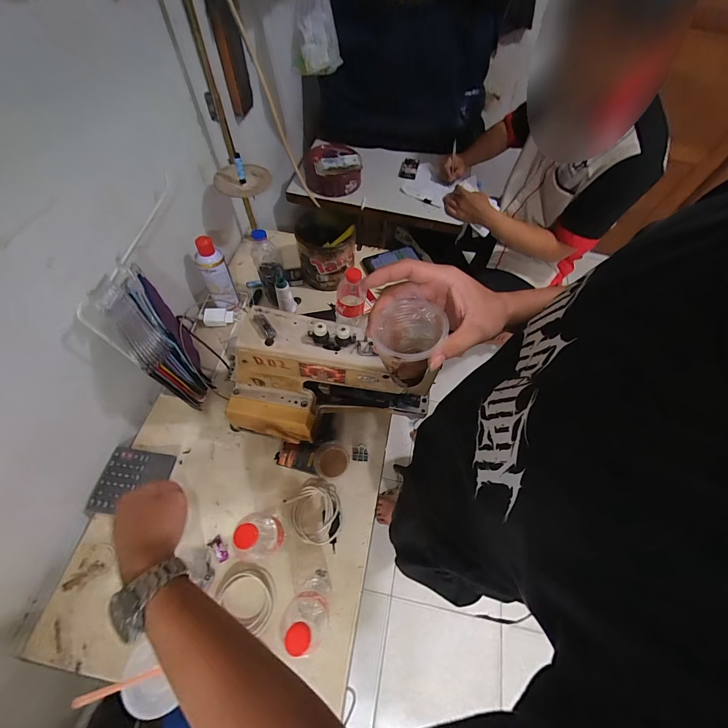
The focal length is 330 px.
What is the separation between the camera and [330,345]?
51.3 centimetres

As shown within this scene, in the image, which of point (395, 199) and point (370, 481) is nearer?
point (370, 481)

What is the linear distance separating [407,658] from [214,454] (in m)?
1.084

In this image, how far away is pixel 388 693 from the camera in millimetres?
1099

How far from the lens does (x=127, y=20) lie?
507 millimetres

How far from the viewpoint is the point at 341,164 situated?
1.044 metres

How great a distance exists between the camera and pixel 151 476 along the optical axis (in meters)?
0.644

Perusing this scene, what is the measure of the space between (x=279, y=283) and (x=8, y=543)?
686 mm

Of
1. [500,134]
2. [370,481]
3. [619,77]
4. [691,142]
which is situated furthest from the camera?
[691,142]

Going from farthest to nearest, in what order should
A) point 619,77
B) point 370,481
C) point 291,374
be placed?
point 619,77 → point 370,481 → point 291,374

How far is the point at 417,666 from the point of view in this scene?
115.1 cm

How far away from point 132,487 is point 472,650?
128.8cm

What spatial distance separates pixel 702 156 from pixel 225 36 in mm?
1608

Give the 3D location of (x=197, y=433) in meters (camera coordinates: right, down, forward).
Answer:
(-0.366, 0.152, 0.717)

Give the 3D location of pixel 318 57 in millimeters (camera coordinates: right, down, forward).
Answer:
(-112, -746, 793)

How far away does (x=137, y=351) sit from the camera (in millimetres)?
538

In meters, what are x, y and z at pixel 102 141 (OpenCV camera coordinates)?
(-0.507, -0.431, 0.631)

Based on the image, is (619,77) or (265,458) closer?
(265,458)

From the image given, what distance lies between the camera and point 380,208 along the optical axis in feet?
3.532

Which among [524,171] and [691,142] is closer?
[524,171]

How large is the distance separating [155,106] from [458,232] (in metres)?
0.863

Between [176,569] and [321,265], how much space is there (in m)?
0.694

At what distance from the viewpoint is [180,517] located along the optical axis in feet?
1.111
